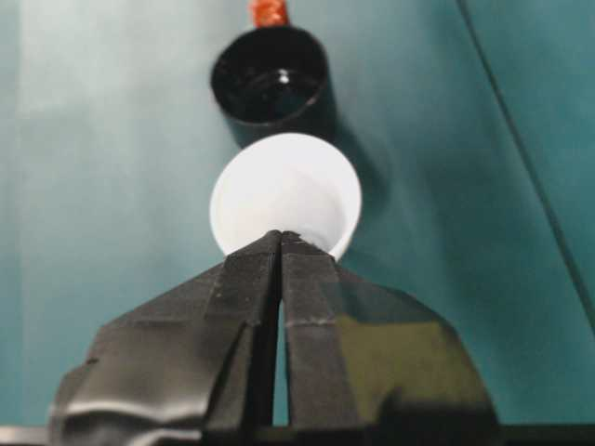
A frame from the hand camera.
the holder at [271, 76] z-depth: 387 millimetres.
sensor-to-point at [398, 177] distance: 372 millimetres.
distance camera to the point at [231, 85]: 368 millimetres.
the point at [157, 53] depth: 443 millimetres.
the holder at [271, 76] ↔ the point at [398, 177] distance: 109 millimetres.
depth reading for the point at [207, 248]: 377 millimetres.
